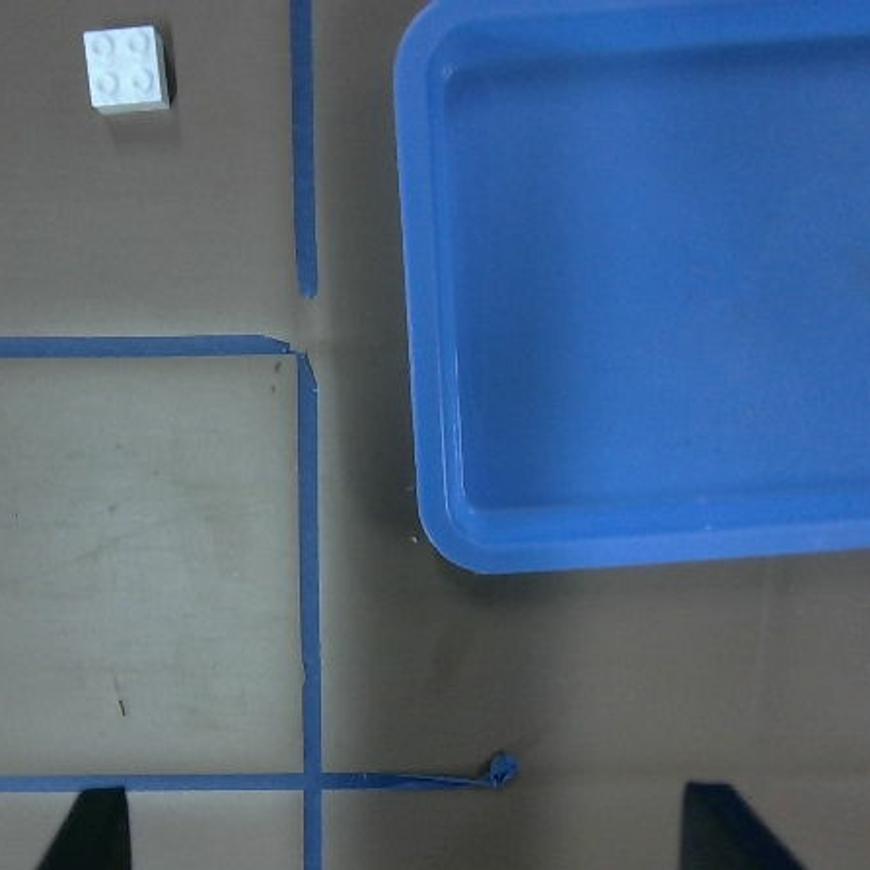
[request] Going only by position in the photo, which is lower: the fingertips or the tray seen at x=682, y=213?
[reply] The fingertips.
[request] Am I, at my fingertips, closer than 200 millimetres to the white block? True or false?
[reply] False.
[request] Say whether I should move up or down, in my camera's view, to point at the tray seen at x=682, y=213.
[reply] Up.
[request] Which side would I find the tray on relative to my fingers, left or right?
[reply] Right.
